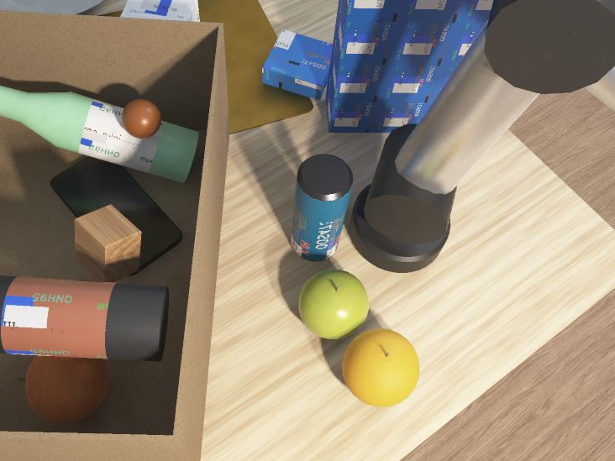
### How much distance separates the camera from the box at (298, 65) in m? Leave out the unit.
0.794

### How much more depth does the phone at (123, 193) have than the can at (320, 206) in m? Leave out the unit.
0.116

### Identify the one closer to the camera: pixel (323, 253) or pixel (443, 169).
pixel (443, 169)

### Camera-to-bottle at (90, 128) range in m? Leave out the unit.
0.647

### Distance of the phone at (123, 193) relative to the can at (320, 206) in m? Leave out the unit.
0.247

### i need the depth for pixel (343, 64)
In m, please. Leave out the unit.
0.678

### Can you tell how far pixel (421, 343) is from the camera in m? Leave out the unit.
0.656

### How far is pixel (272, 66) from me, looking through this camera in m? Leave out the unit.
0.789

